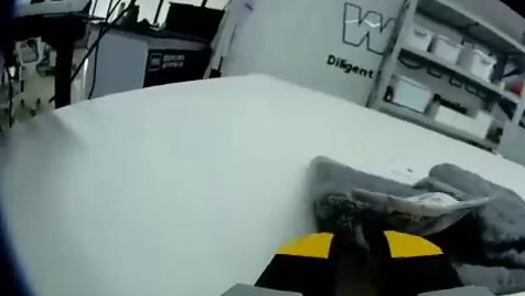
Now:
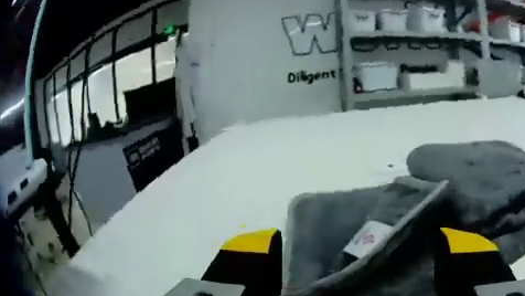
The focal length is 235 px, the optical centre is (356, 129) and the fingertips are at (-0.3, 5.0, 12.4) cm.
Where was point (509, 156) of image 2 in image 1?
[520, 206]
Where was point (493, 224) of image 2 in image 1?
[500, 252]
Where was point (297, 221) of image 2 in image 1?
[320, 176]
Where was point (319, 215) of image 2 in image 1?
[344, 183]
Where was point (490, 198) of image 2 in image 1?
[505, 228]
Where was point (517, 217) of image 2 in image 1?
[519, 256]
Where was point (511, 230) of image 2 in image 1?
[509, 265]
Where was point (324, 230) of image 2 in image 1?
[348, 196]
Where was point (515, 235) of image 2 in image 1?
[511, 272]
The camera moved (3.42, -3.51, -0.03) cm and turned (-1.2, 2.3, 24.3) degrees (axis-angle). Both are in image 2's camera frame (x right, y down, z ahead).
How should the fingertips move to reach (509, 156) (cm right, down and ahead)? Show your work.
In image 1: (520, 206)
Lens distortion: too large to triangulate
Estimated depth ≈ 26.2 cm
Right of the camera ≈ 20.2 cm
Down from the camera ≈ 3.5 cm
Offset = (right, down, depth) − fingertips = (20.2, 3.5, 26.2) − (-0.3, 5.0, 12.4) = (20.5, -1.5, 13.8) cm
Between the fingers? no
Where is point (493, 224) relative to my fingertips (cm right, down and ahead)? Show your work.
In image 1: (500, 252)
Lens distortion: too large to triangulate
Estimated depth ≈ 15.4 cm
Right of the camera ≈ 11.0 cm
Down from the camera ≈ 7.6 cm
Offset = (right, down, depth) − fingertips = (11.0, 7.6, 15.4) − (-0.3, 5.0, 12.4) = (11.3, 2.6, 3.0) cm
Between the fingers? no
